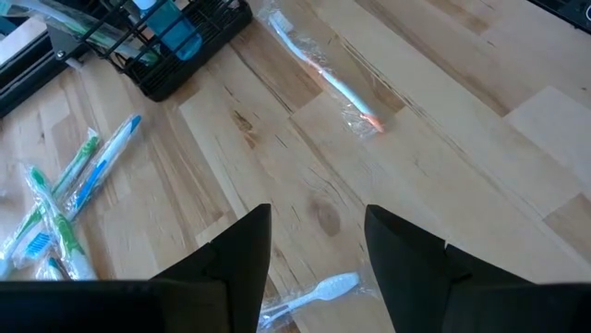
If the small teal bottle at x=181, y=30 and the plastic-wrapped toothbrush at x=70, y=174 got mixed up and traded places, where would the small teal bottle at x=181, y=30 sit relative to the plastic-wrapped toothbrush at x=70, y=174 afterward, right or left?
left
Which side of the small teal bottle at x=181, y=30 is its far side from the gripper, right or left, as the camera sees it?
left
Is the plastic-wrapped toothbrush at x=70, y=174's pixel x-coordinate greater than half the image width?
no
